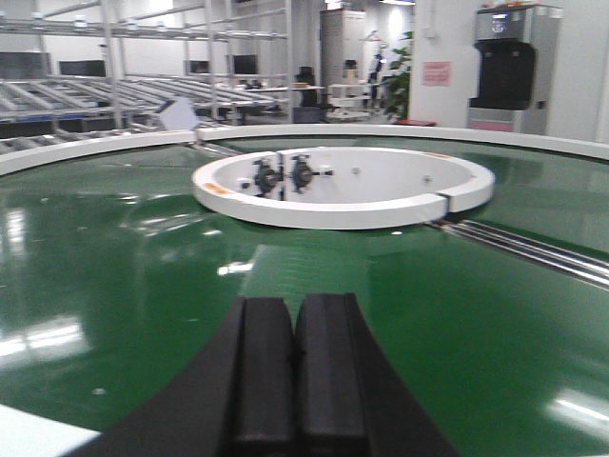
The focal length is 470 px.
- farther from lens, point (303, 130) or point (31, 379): point (303, 130)
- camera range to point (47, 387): 378 millimetres
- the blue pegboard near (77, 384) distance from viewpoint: not in the image
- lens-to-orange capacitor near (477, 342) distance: no orange capacitor in this image
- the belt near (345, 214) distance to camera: 719 millimetres
